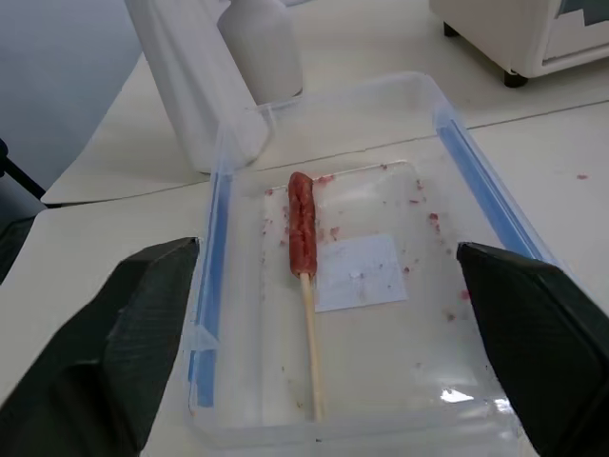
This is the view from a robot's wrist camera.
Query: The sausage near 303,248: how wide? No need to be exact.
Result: Probably around 17 mm.
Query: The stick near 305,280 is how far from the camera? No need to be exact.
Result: I'd say 228 mm.
